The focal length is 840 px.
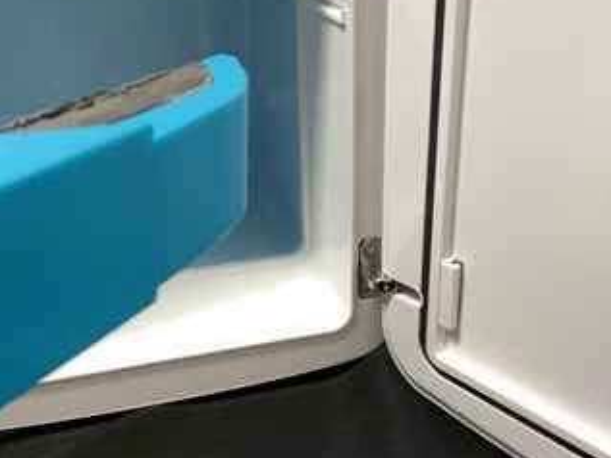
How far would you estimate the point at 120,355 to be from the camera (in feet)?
1.391

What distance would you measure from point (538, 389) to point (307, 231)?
0.573 ft

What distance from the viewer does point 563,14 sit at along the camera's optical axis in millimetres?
302

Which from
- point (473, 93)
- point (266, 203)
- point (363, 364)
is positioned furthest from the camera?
point (266, 203)

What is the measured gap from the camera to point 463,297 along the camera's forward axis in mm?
383

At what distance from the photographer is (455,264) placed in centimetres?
37.8

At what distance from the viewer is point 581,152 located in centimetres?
31.4

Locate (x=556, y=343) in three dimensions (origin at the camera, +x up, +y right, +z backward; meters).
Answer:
(-0.046, 0.102, -0.351)

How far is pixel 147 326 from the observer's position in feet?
1.463

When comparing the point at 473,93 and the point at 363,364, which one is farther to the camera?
the point at 363,364

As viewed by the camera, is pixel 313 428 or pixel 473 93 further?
pixel 313 428

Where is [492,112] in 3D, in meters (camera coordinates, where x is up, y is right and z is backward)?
(0.047, 0.075, -0.339)

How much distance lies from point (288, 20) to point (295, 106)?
0.159 feet

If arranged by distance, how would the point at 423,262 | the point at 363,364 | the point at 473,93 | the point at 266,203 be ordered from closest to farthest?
the point at 473,93, the point at 423,262, the point at 363,364, the point at 266,203

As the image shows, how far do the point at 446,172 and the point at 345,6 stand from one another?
86 mm

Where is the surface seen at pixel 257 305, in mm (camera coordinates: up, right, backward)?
(-42, -26, -460)

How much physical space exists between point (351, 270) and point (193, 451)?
11.6 centimetres

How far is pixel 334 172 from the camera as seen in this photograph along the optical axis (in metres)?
0.427

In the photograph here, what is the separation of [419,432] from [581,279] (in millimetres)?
118

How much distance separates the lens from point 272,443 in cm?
40.3

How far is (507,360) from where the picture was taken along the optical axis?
375 millimetres

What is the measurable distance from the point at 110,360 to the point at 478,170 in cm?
20.3

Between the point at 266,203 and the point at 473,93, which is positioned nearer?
the point at 473,93
